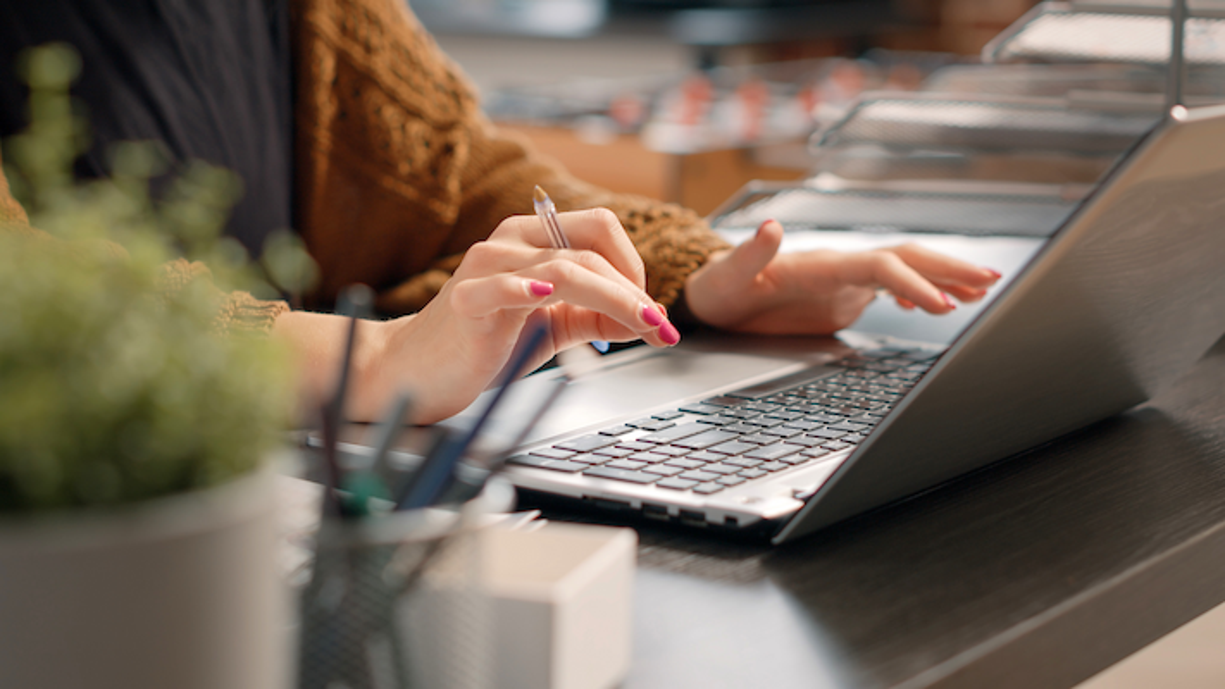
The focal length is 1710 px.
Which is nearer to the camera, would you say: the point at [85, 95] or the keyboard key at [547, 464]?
keyboard key at [547, 464]
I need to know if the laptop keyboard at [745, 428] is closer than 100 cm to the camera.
Yes
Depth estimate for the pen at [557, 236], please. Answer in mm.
883
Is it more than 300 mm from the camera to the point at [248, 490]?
Yes
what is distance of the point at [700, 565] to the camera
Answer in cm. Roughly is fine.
70
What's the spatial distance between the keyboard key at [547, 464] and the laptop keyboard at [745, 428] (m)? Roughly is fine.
0.11
